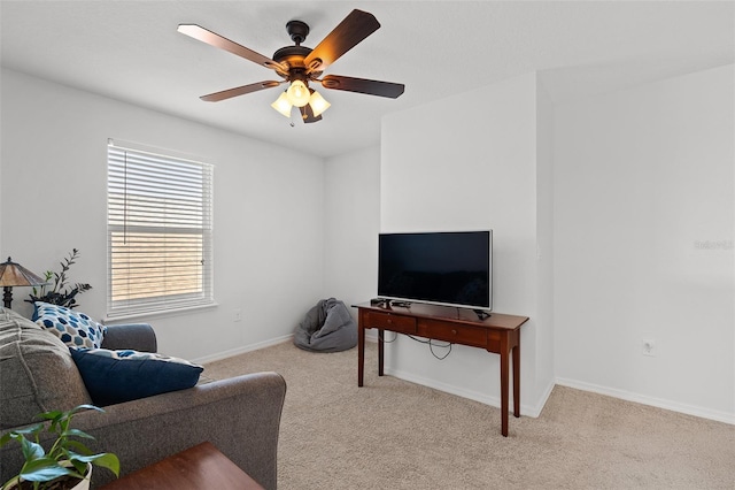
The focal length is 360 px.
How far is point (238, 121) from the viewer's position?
358 centimetres

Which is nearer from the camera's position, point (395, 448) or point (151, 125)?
point (395, 448)

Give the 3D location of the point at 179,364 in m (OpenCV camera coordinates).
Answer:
(-0.69, 0.43, 1.32)

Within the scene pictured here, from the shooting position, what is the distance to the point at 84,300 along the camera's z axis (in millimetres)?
2912

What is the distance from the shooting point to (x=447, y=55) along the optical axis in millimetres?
2355

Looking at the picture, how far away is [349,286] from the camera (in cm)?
471

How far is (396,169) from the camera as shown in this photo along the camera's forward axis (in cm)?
333

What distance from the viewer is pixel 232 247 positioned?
3955 millimetres

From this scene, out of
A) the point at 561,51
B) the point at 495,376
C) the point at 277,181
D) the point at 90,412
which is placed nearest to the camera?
the point at 90,412

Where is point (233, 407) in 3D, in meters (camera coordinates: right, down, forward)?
(-0.50, 0.60, 1.34)

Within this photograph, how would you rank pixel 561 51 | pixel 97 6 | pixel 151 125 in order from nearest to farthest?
1. pixel 97 6
2. pixel 561 51
3. pixel 151 125

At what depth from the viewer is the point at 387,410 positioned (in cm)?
262

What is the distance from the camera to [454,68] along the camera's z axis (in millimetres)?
2520

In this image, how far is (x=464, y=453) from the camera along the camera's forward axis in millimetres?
2082

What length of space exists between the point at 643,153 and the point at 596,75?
72 cm

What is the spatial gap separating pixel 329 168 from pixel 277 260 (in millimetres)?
1478

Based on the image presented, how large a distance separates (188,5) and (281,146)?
2568 millimetres

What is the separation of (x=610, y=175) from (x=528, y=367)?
65.8 inches

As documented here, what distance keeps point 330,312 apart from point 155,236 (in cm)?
201

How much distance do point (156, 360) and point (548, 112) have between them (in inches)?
126

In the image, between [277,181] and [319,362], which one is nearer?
[319,362]

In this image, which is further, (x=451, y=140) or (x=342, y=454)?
(x=451, y=140)

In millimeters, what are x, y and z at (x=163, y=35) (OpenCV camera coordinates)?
(-1199, -1233, 2125)
